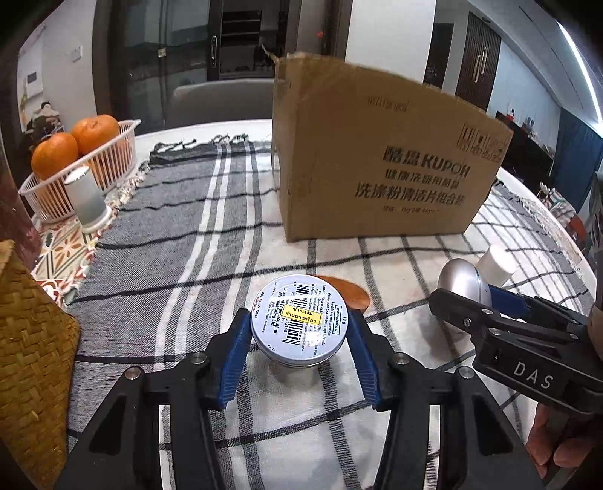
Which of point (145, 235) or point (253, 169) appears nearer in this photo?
point (145, 235)

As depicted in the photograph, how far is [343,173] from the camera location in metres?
0.159

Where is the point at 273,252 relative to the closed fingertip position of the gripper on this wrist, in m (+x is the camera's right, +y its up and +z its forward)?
(-0.022, 0.038, 0.065)

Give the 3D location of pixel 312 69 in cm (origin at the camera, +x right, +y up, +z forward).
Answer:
(0.8, 10.7, 10.1)

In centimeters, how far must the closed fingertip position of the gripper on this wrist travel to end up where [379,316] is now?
6.9

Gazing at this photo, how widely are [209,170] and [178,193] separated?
0.209 feet

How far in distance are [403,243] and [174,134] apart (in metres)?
0.520

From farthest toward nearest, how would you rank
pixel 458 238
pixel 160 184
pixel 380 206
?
1. pixel 160 184
2. pixel 458 238
3. pixel 380 206

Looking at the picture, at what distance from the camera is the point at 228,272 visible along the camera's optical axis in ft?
0.583

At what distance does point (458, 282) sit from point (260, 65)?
12.065 feet

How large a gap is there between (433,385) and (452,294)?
79 millimetres

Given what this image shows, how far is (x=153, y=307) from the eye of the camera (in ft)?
0.483

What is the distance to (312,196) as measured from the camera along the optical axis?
0.171 m

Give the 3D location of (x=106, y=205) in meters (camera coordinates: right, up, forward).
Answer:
(-0.247, 0.065, 0.217)

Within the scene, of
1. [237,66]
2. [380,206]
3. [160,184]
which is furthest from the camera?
[237,66]

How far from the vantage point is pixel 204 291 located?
0.163 meters

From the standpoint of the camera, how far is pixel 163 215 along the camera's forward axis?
219 millimetres

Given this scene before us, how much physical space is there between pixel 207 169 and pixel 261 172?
82 millimetres

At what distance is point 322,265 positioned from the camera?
19.1cm

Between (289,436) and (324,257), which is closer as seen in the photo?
(289,436)

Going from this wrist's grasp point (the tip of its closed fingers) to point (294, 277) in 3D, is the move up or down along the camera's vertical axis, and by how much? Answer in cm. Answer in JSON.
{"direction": "up", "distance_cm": 2.4}

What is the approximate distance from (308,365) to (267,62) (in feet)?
12.163

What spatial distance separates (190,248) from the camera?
0.190 m

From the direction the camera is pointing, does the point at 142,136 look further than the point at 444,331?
Yes

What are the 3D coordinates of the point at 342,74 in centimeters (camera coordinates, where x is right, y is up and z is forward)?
(2.6, 10.8, 10.4)

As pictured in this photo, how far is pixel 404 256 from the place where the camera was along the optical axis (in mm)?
208

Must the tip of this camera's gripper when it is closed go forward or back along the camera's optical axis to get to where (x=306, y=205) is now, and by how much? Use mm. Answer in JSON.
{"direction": "forward", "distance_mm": 46}
